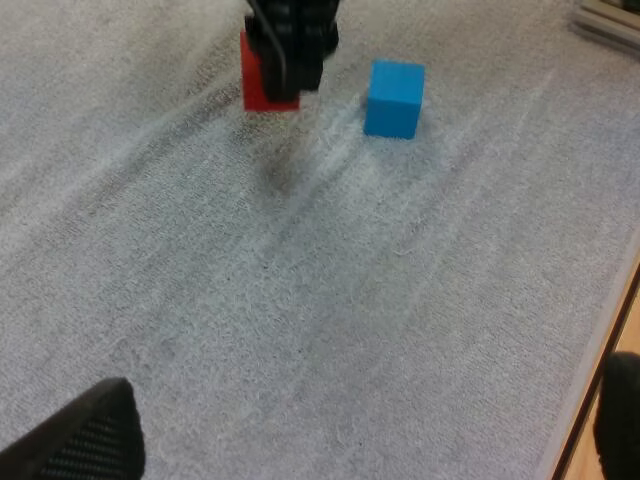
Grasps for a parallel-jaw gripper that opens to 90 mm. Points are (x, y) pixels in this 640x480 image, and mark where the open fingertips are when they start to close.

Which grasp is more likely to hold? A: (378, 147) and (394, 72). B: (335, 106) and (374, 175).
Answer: A

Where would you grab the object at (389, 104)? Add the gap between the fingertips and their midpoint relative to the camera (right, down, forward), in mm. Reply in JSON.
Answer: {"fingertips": [[353, 105], [433, 113]], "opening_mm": 60, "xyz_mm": [46, -107, 462]}

